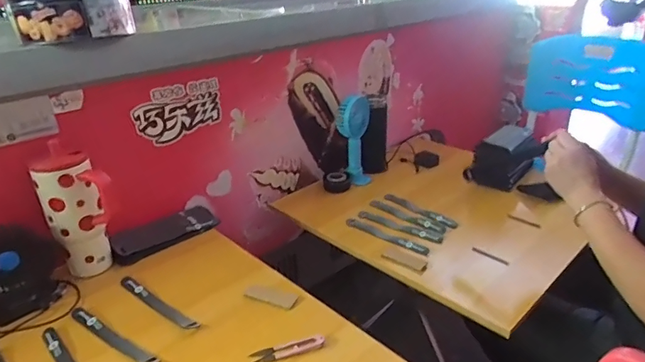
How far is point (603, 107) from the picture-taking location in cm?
149.9

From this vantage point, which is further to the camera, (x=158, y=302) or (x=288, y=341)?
(x=158, y=302)

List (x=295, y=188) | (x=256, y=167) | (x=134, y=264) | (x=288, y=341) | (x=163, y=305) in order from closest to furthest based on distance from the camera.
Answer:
(x=288, y=341) → (x=163, y=305) → (x=134, y=264) → (x=256, y=167) → (x=295, y=188)

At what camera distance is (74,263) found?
76.8 cm

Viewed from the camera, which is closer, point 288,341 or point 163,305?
point 288,341

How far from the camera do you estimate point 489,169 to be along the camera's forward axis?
1.127 metres

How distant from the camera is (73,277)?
0.774 metres

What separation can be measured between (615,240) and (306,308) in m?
0.454

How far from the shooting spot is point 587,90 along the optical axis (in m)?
1.426

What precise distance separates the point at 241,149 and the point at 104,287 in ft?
1.351

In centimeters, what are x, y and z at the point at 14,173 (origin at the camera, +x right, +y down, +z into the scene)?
(-50.3, -1.2, 72.3)

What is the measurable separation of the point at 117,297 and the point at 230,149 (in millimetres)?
400

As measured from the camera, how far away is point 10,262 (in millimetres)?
673

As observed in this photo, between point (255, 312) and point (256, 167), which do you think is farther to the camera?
point (256, 167)

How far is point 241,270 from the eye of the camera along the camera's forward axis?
760 millimetres

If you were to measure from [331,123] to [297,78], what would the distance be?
0.178 m

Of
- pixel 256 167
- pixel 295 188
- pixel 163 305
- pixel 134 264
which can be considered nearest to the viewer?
pixel 163 305

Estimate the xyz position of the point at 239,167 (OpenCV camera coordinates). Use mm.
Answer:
(-193, -32, 1024)

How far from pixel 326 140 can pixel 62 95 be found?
63.5 centimetres

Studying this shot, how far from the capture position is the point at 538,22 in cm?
146.5

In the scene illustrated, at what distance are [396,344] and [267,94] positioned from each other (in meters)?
0.781

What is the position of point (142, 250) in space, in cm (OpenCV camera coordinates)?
(-34.0, 13.1, 83.7)

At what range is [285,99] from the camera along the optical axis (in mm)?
1046
